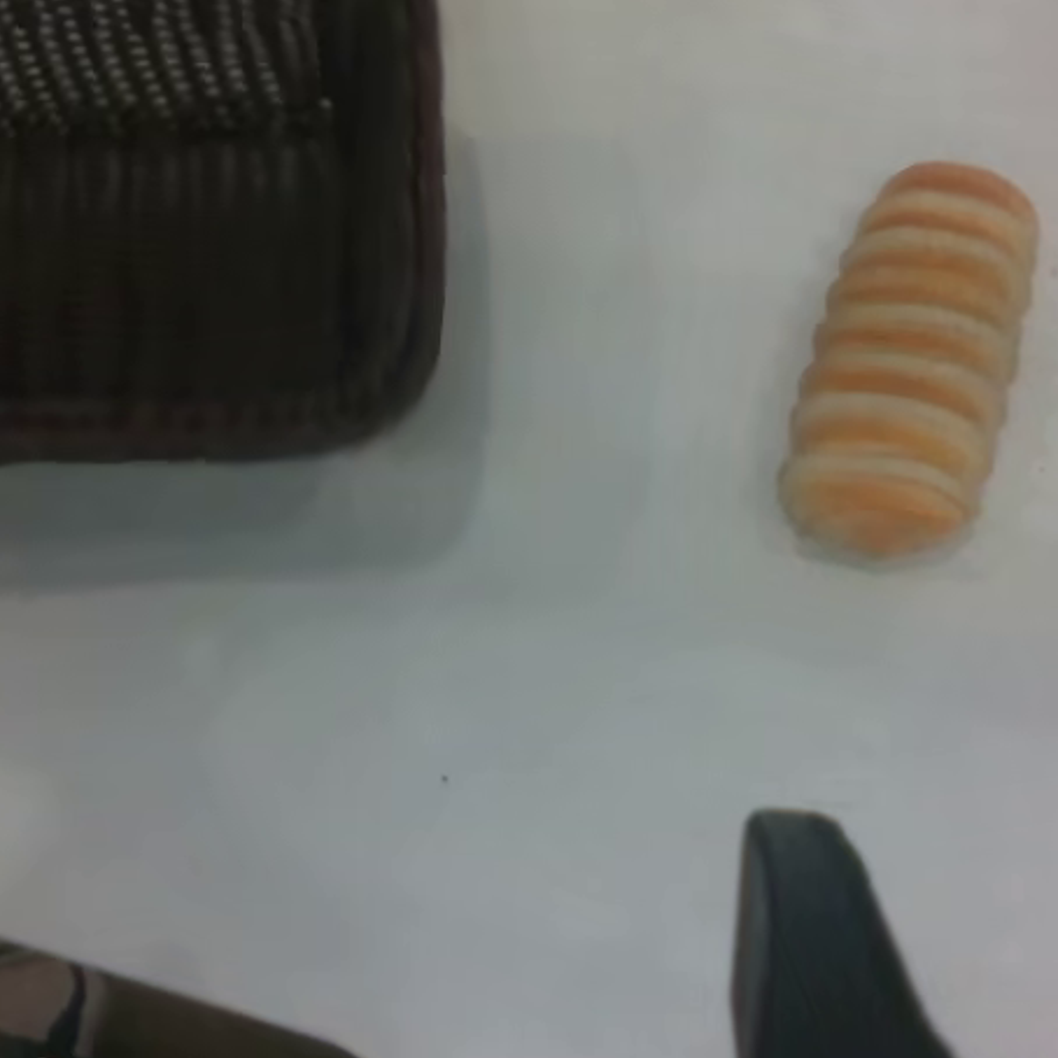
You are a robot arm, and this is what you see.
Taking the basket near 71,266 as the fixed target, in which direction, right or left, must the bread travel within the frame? left
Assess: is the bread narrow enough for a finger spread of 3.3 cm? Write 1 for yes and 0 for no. 0
